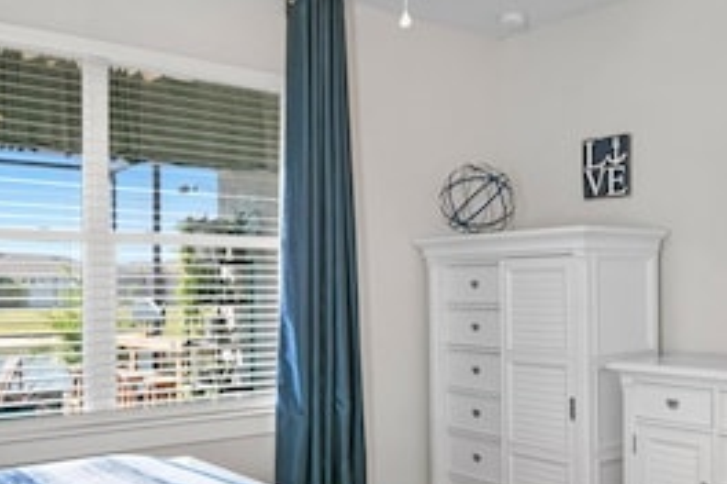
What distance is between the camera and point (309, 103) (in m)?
3.66

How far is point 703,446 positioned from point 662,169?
1.24 meters

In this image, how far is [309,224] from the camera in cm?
362

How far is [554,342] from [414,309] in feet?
2.76

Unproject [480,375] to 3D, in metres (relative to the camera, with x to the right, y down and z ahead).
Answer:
(0.52, 0.59, 3.78)

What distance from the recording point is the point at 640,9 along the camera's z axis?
3668 mm

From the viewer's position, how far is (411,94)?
409 cm

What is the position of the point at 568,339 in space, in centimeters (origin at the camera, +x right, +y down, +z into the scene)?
(81, 38, 333)

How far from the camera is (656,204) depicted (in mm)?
3573

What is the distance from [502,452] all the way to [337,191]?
1.30m

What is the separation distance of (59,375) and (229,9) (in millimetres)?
1575

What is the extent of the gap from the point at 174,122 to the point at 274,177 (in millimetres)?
466

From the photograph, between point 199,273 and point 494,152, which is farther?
point 494,152

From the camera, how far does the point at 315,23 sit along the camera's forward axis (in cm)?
372

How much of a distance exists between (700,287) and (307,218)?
1.62m

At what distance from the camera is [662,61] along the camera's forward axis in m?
3.57

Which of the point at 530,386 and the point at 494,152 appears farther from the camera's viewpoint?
the point at 494,152

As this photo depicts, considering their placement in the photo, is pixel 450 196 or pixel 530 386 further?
pixel 450 196

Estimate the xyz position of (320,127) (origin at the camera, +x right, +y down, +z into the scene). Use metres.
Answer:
(-0.17, -0.47, 3.69)

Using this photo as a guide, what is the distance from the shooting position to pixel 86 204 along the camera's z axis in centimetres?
331

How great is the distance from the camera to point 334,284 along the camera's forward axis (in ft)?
12.0
